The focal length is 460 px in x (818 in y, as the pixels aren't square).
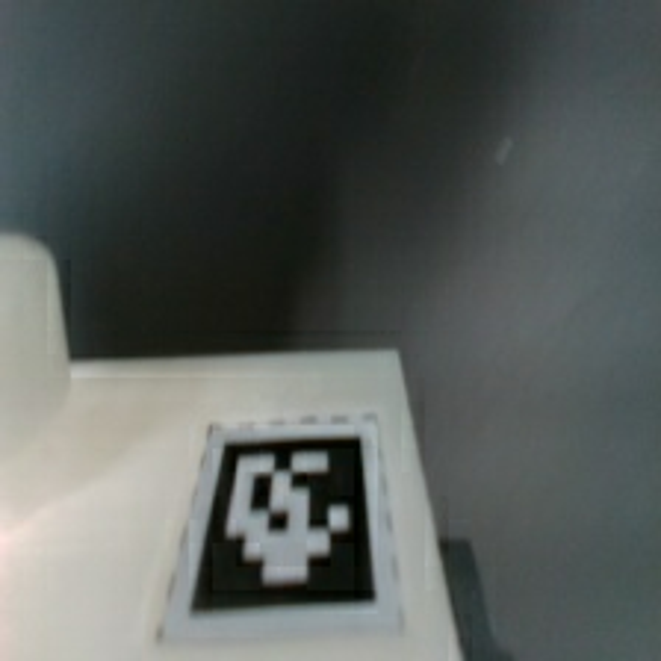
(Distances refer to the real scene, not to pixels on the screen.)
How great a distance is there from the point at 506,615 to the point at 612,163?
80 millimetres

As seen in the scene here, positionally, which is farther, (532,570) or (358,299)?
(532,570)

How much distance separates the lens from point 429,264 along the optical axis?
11.9cm

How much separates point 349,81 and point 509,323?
56 millimetres

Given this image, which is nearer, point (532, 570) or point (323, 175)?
point (323, 175)

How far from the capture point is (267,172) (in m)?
0.111

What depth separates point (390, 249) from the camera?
0.118 m

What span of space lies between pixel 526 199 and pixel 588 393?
0.126 ft

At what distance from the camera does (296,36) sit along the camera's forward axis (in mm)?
105

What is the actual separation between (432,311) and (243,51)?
0.193 feet

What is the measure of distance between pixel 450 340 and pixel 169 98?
0.077 metres

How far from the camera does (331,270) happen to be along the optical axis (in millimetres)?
118

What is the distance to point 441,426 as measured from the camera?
12.9cm

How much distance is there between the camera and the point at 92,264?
0.113 meters

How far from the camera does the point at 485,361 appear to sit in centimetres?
12.6

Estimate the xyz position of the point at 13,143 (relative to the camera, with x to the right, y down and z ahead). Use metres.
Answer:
(-0.073, -0.023, 0.106)

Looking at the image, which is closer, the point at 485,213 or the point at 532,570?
the point at 485,213

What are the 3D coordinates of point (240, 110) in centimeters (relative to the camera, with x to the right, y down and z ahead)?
(-2.2, -2.8, 10.8)

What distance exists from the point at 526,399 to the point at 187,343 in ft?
0.301

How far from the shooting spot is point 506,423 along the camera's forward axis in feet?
0.428

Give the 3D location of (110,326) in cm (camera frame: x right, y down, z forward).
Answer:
(-5.6, 0.0, 11.7)
